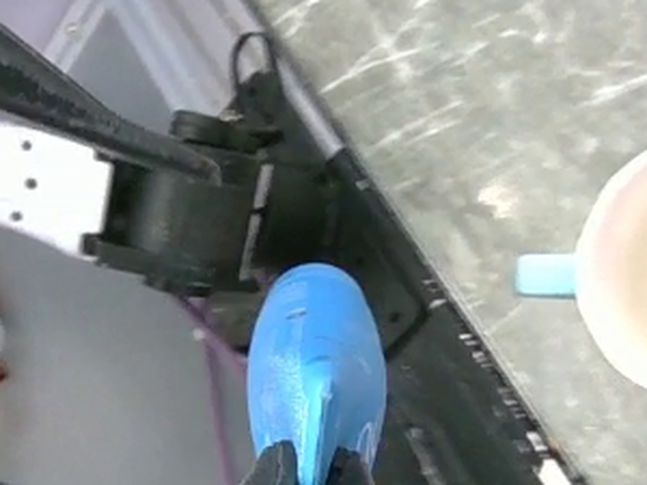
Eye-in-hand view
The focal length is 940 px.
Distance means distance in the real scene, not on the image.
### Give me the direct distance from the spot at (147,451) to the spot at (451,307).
Approximately 27.1 centimeters.

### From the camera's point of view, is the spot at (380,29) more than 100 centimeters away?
No.

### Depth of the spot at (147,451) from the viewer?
Close to 65.8 centimeters.

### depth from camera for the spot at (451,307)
Its depth is about 50.8 centimeters.

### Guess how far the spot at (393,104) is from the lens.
Roughly 54.6 centimeters.

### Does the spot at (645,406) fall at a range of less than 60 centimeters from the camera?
Yes.

